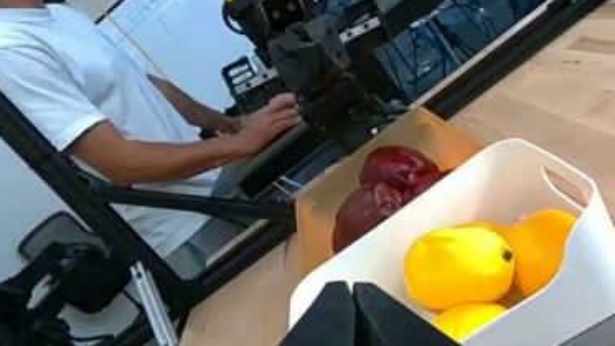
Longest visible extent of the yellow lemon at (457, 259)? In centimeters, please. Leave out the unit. 6.3
